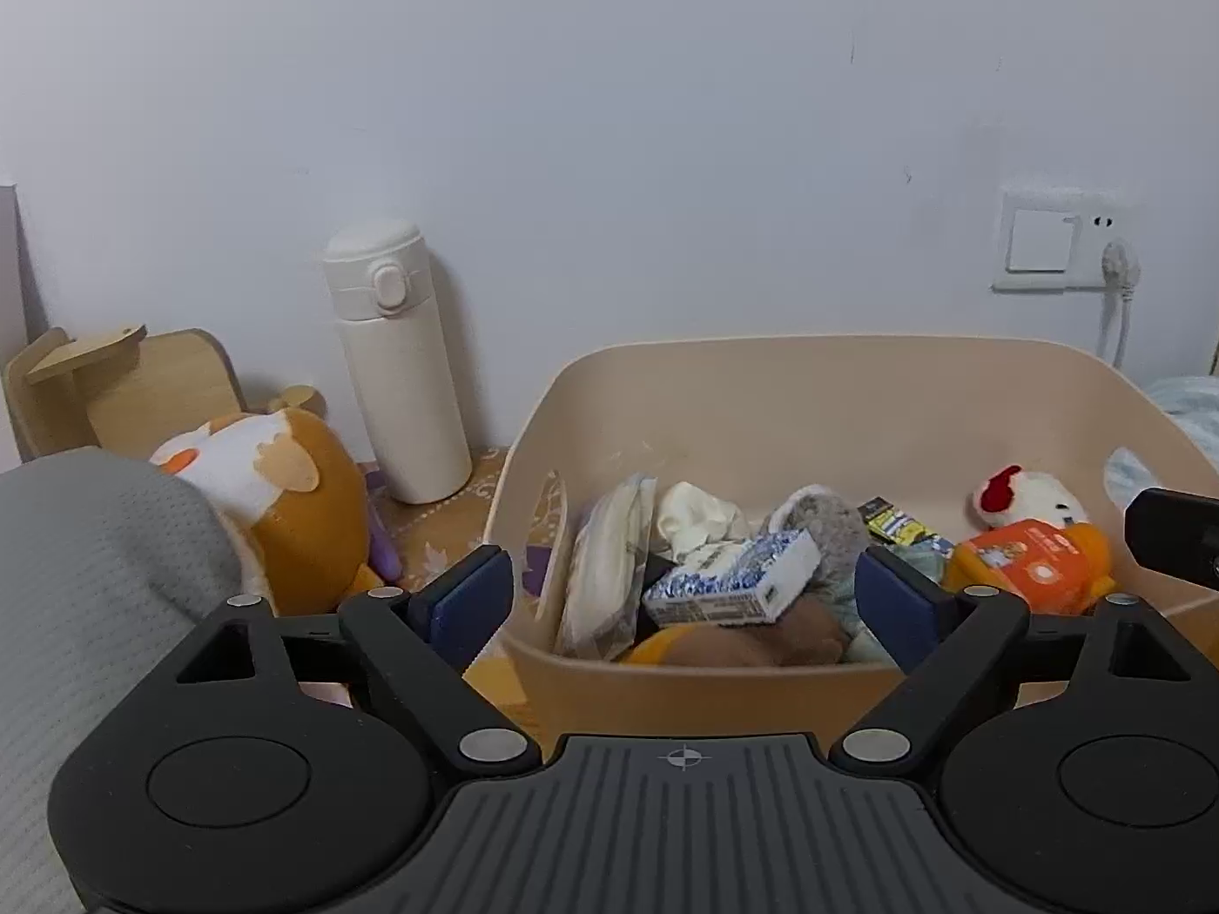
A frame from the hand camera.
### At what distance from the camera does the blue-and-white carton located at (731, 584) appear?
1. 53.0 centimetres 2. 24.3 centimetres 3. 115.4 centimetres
2

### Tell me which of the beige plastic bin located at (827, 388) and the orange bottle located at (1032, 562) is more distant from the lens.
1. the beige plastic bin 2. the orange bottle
1

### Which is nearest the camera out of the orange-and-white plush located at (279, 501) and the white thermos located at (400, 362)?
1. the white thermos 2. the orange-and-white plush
2

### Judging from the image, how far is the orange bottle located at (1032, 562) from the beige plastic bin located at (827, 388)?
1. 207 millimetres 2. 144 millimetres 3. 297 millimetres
2

